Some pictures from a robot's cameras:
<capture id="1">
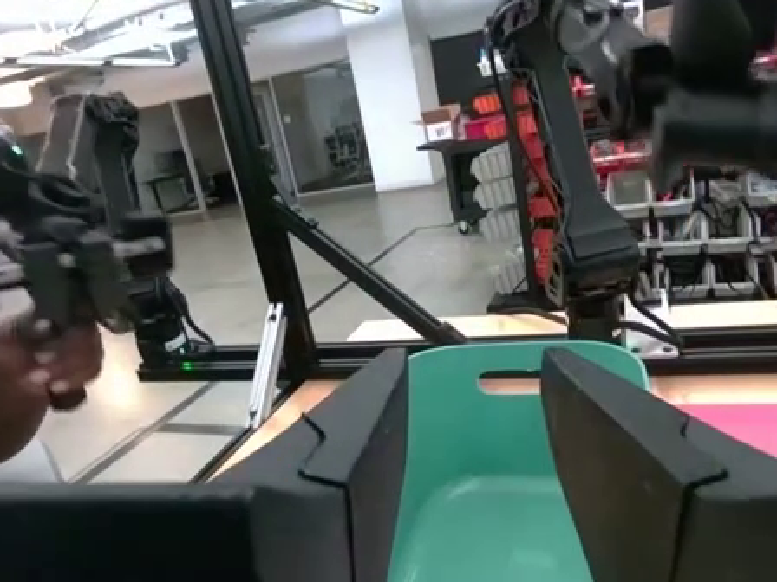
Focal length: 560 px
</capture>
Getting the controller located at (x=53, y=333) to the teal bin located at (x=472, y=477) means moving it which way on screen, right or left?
Right
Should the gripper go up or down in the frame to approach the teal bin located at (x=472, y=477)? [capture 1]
Down
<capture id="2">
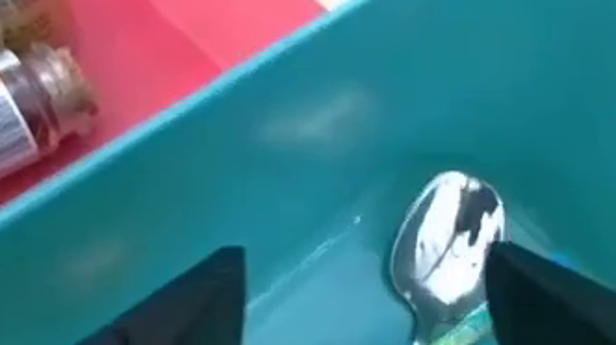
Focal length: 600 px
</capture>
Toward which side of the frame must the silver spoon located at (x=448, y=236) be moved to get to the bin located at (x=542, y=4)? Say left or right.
Right
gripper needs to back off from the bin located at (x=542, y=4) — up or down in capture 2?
Down
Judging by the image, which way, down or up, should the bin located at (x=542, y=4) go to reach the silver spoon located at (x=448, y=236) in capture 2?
Down
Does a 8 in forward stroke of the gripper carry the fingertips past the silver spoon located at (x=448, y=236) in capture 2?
Yes
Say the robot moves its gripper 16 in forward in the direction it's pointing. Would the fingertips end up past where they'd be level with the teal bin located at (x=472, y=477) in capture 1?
Yes
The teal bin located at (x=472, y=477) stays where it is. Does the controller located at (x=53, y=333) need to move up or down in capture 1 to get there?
Down
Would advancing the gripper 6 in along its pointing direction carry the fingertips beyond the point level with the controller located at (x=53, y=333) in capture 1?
No
